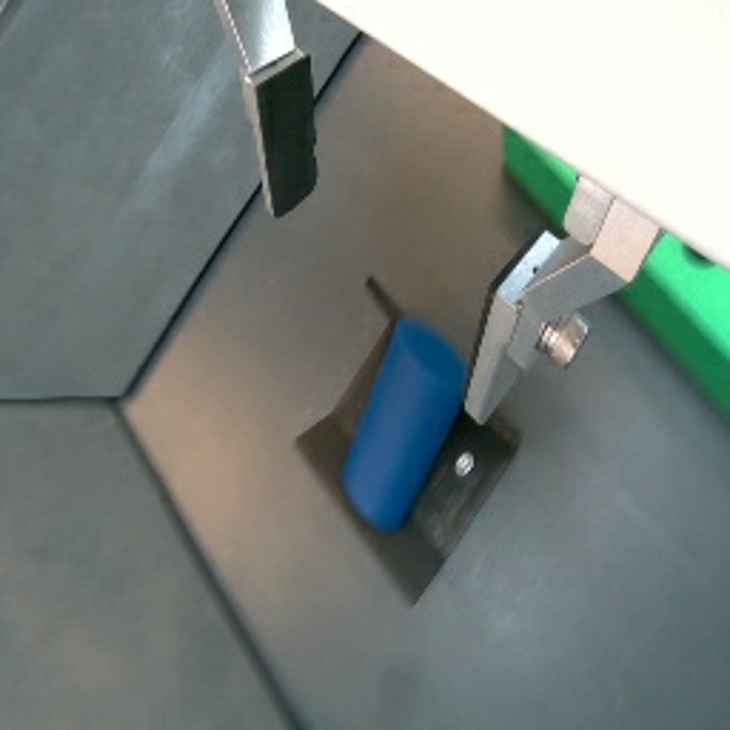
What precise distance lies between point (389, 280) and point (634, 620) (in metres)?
0.24

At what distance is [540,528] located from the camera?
0.30m

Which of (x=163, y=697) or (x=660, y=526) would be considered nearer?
(x=660, y=526)

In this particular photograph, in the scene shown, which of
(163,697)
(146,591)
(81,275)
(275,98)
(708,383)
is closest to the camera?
(275,98)

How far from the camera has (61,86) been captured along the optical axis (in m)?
0.36

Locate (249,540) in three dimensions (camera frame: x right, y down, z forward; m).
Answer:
(-0.089, 0.109, 0.368)

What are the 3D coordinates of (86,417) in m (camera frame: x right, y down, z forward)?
(-0.257, 0.038, 0.420)

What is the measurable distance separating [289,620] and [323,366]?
0.15 meters

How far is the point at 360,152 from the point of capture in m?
0.39

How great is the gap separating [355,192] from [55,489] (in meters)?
0.32

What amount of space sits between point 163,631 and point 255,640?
6.9 cm

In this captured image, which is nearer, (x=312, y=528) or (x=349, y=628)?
(x=349, y=628)

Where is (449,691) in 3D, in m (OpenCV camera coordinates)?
(0.063, 0.169, 0.304)

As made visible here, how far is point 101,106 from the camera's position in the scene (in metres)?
0.37

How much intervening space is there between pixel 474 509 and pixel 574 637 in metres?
0.09

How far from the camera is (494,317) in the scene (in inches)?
4.57

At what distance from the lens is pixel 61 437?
0.40 m

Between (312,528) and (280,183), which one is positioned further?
(312,528)

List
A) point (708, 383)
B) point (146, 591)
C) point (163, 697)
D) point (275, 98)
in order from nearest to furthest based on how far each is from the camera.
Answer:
1. point (275, 98)
2. point (708, 383)
3. point (163, 697)
4. point (146, 591)

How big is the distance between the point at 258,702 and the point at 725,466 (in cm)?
33.8

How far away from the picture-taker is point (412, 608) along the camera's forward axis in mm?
320

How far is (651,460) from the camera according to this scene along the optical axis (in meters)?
0.29

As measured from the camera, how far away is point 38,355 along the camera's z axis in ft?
1.32
